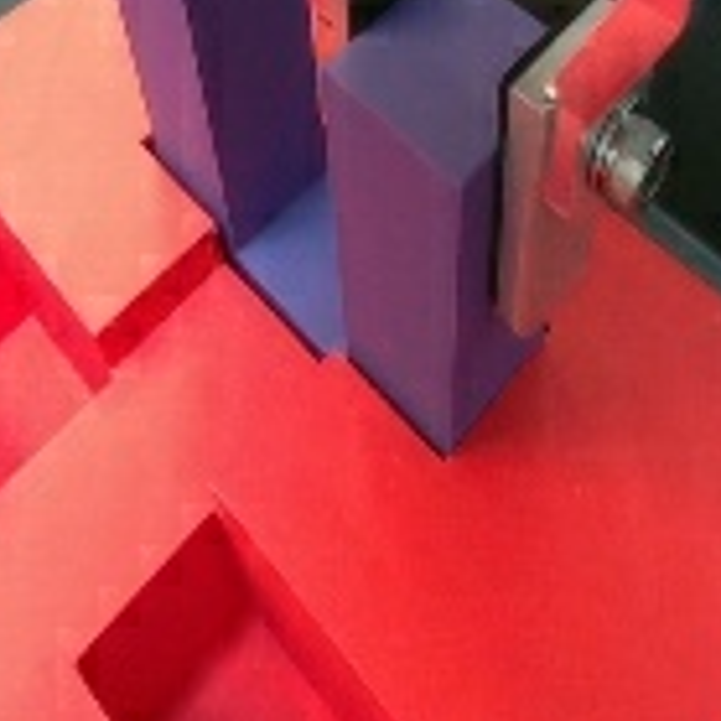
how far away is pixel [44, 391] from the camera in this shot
23.0 centimeters
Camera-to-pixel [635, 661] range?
13.6 centimeters
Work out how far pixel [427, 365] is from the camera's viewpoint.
15.8 centimeters
